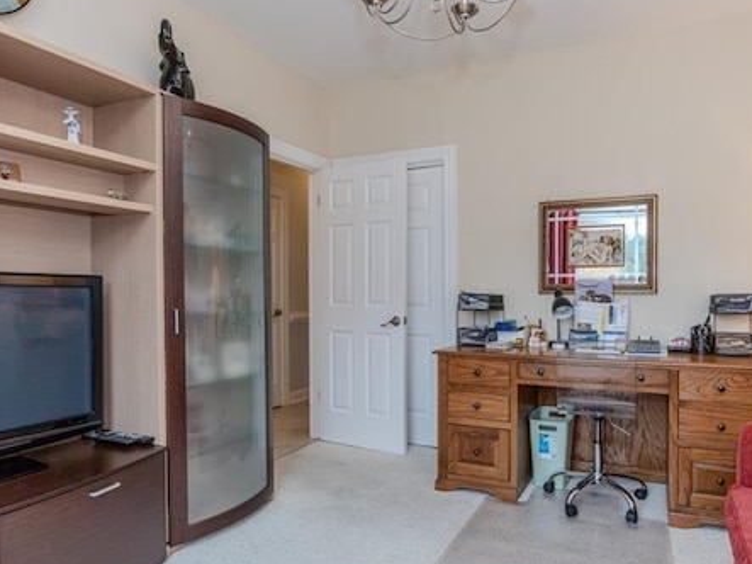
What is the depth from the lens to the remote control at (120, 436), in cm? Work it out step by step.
Edges: (86, 433), (154, 443)
Physical size across the line of sight ~ 28.3 cm
Apparent size = sqrt((154 - 86)**2 + (443 - 433)**2) = 69 px
Focal length ~ 500 px
Distance from the camera = focal length * physical size / apparent size = 500 * 28.3 / 69 = 205.1 cm
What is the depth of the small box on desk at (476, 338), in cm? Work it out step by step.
Edges: (456, 337), (497, 337)
Physical size across the line of sight ~ 24.7 cm
Apparent size = 497 - 456 = 41 px
Distance from the camera = focal length * physical size / apparent size = 500 * 24.7 / 41 = 301.2 cm
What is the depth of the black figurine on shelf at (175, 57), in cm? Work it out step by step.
Edges: (162, 19), (186, 99)
Physical size across the line of sight ~ 38.5 cm
Apparent size = sqrt((186 - 162)**2 + (99 - 19)**2) = 84 px
Distance from the camera = focal length * physical size / apparent size = 500 * 38.5 / 84 = 229.2 cm
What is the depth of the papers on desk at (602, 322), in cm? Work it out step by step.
Edges: (569, 336), (628, 336)
Physical size across the line of sight ~ 35.2 cm
Apparent size = 628 - 569 = 59 px
Distance from the camera = focal length * physical size / apparent size = 500 * 35.2 / 59 = 298.3 cm
